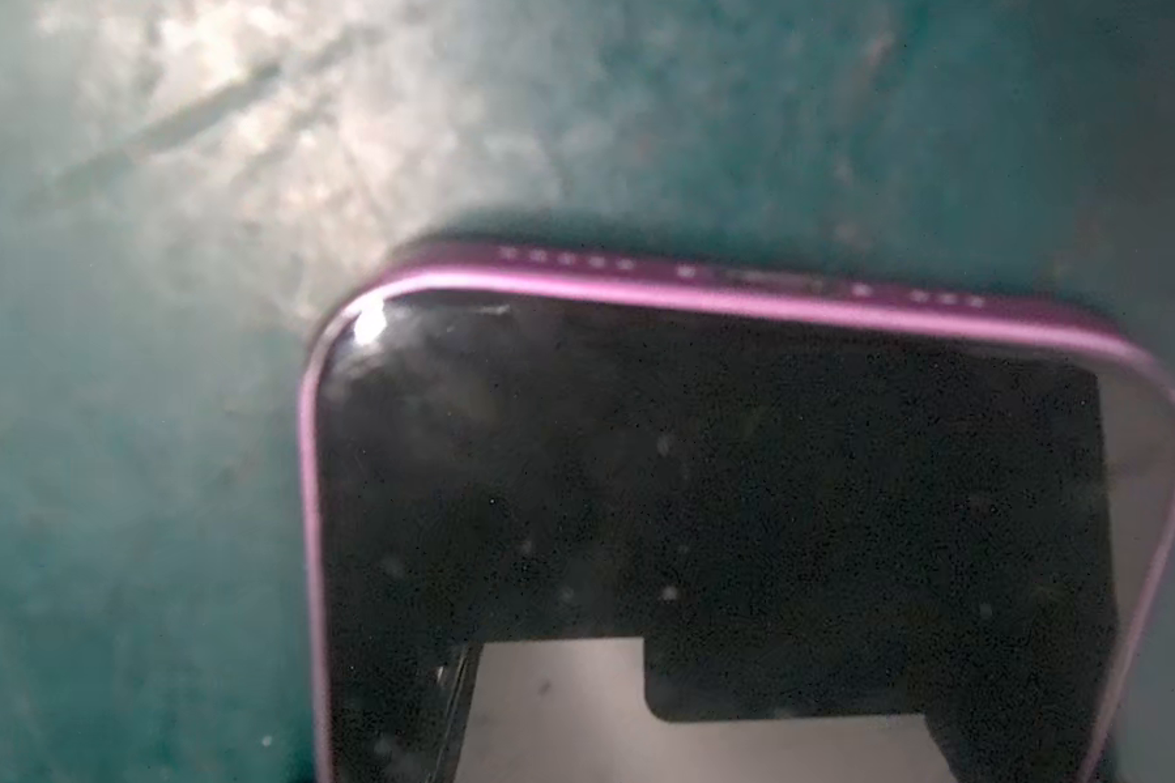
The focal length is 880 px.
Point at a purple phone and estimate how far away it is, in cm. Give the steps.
Pixel: (739, 540)
Endpoints: (316, 696), (1116, 696)
Span in pixels = 1116 − 316 = 800 px
Real span ≈ 7.6 cm
Depth = focal length × real span ÷ span in pixels = 880 × 7.6 ÷ 800 = 8.4 cm
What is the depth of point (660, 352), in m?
0.071
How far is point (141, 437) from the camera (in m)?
0.079
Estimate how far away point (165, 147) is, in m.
0.069
